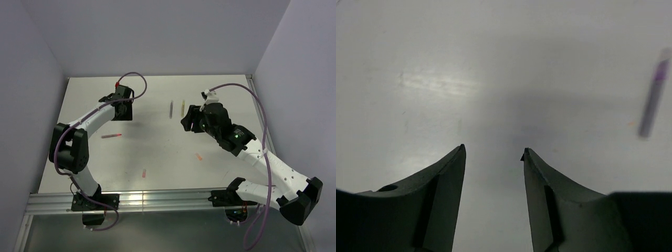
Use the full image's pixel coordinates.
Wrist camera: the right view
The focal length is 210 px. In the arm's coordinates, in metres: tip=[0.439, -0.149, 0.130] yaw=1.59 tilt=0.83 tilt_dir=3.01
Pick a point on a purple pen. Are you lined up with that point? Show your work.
Purple pen: at (653, 94)
Spot straight below the gripper: (484, 135)
Offset right in the image ~ 0.230 m
Offset up in the image ~ 0.056 m
Image right, in the arm's axes = (cos(yaw), sin(yaw)) = (cos(1.59), sin(1.59)) = (-0.019, 1.000)
Image up, in the arm's axes = (-sin(yaw), cos(yaw)) = (-1.000, -0.019)
Move = offset right * image right + offset up * image up = 0.230 * (-0.019, 1.000) + 0.056 * (-1.000, -0.019) = (-0.060, 0.229) m
Goal = tip + move = (0.439, -0.149) + (-0.060, 0.229) = (0.379, 0.080) m
Distance to move = sqrt((-0.060)**2 + 0.229**2) = 0.237 m
Lined up (within 0.02 m)? 0.237 >= 0.02, so no
